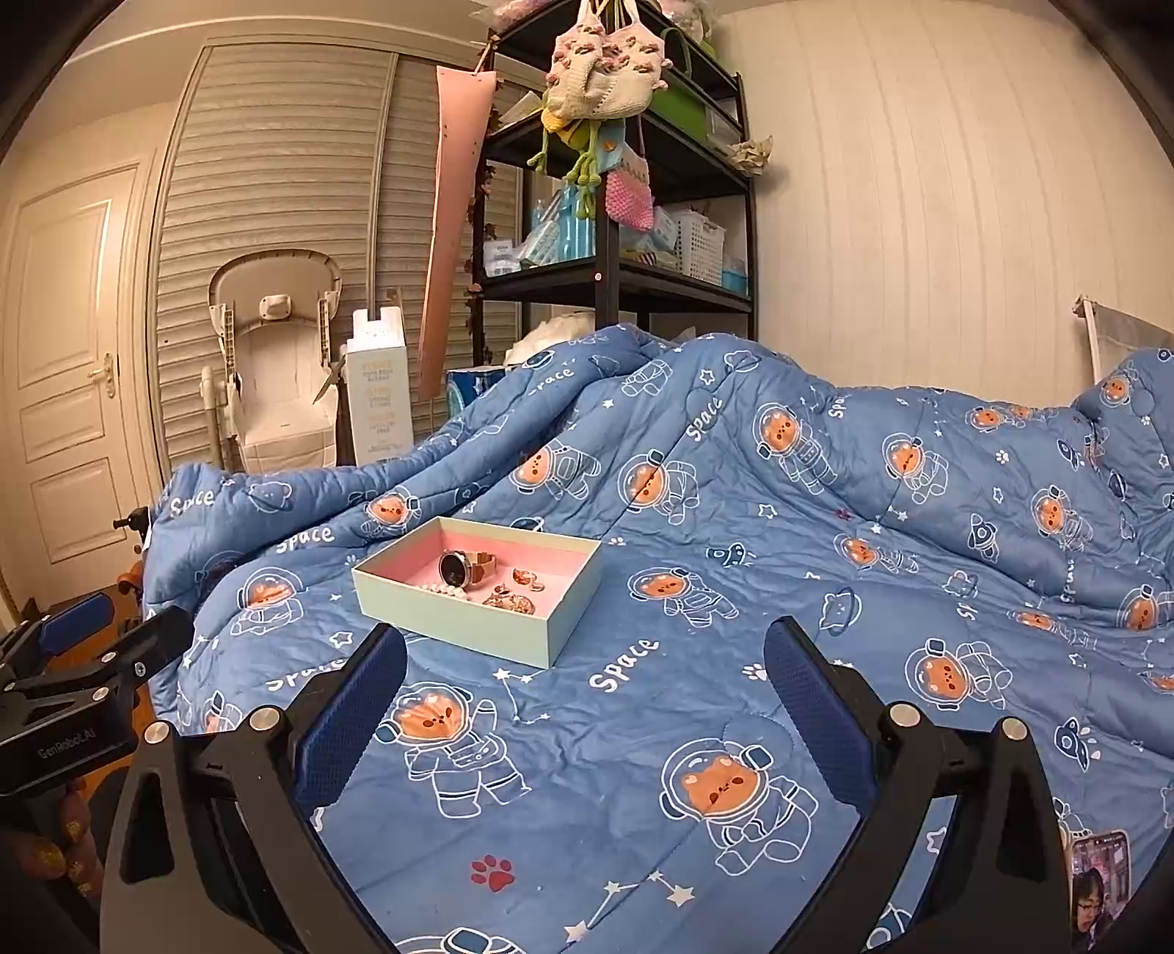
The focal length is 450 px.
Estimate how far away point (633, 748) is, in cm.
25.3
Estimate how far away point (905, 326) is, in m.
1.042
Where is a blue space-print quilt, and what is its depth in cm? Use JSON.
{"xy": [923, 571], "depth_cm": 43.7}
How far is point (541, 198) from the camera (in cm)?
190.1
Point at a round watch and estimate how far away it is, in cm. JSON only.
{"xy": [462, 568], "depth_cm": 42.9}
